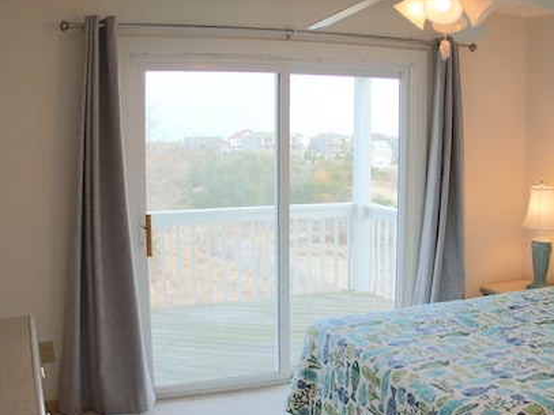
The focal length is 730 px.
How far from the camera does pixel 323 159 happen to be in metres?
4.63

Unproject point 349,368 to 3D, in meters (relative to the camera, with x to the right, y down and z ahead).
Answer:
(0.31, 0.69, 3.10)

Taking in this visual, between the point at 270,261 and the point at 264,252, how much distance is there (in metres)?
0.07

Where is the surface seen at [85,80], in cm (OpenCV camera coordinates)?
(-99, -65, 383)

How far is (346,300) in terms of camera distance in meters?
5.03

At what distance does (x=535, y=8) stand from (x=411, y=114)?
988 millimetres

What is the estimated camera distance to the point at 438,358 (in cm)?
294

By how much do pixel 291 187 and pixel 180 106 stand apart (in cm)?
84

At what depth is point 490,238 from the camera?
4976 mm

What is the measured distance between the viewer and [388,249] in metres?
4.96

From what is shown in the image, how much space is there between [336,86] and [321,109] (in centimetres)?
18

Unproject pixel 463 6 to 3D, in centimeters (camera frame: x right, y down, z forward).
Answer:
(63, -68, 247)

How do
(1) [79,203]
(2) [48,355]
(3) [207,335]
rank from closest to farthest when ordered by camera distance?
(2) [48,355], (1) [79,203], (3) [207,335]

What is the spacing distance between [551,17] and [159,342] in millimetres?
3235

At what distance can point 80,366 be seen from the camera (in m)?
3.97

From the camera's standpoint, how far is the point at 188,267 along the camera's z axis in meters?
4.46

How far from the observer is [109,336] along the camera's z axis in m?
3.98

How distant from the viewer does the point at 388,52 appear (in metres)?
4.53

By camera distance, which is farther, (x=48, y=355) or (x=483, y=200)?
(x=483, y=200)

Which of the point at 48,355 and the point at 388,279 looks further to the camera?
the point at 388,279

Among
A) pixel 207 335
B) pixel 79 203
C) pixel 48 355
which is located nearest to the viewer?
pixel 48 355

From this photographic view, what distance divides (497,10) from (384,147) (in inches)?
45.2

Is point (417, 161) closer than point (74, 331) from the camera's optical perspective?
No
